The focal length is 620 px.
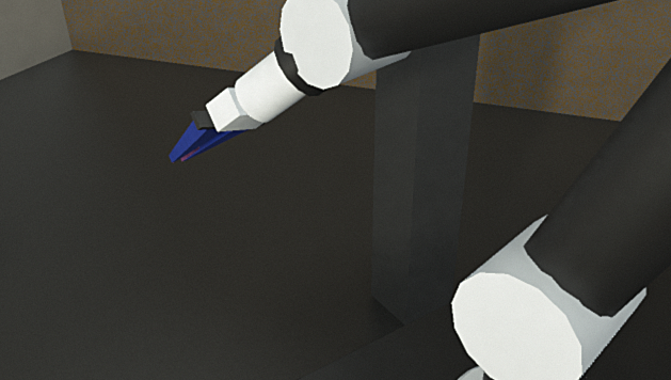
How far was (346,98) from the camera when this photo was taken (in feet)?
9.119

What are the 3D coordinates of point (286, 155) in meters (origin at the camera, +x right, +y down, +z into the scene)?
(-0.184, -0.130, 2.314)

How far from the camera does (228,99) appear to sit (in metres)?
0.638

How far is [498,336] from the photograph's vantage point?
410 mm

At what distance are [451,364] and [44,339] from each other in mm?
1237

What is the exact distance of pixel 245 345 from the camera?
1469 millimetres

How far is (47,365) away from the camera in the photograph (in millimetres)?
1417

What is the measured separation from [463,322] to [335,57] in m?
0.255

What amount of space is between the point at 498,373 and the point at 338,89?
2530 mm

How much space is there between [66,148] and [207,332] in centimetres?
125.5

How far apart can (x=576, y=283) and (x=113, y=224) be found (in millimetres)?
1765

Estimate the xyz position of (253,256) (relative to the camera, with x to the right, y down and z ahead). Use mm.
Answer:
(-236, 191, 1772)

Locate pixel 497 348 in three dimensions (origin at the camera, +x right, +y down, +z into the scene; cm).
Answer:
(10.7, 10.5, 41.5)

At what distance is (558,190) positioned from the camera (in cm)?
206.9

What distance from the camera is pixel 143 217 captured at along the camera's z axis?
195.8 centimetres

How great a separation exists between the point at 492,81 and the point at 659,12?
652 mm

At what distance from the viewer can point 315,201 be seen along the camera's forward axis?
6.658 feet

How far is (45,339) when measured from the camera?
4.883 feet
